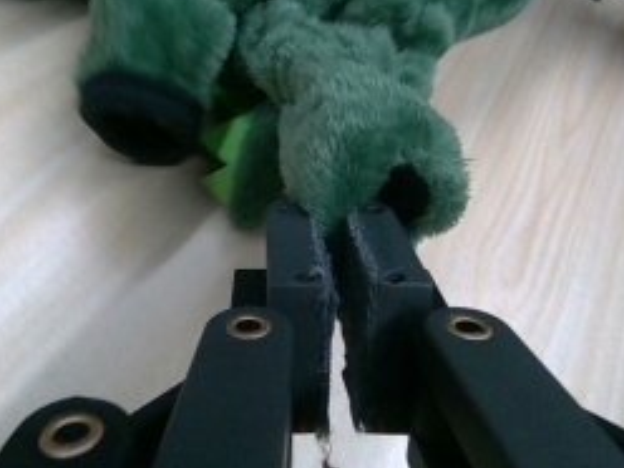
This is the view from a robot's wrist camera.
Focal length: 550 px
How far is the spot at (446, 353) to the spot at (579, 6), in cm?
36.9
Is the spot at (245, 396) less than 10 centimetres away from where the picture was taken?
Yes.
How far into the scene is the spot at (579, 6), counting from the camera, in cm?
35.9
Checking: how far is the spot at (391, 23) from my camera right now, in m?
0.174
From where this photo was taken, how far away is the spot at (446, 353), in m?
0.069
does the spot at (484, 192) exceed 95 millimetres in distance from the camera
Yes.
